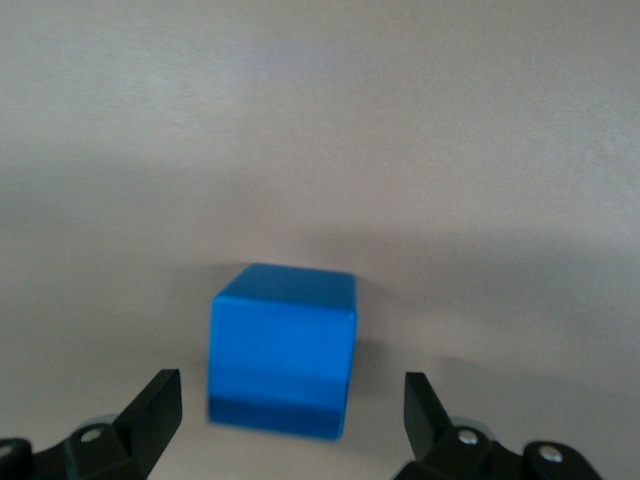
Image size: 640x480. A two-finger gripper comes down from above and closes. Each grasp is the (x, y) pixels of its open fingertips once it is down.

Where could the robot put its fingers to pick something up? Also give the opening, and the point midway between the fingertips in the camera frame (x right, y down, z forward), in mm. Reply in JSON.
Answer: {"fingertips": [[208, 323], [378, 344]], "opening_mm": 72, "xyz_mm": [-13, 38, 161]}

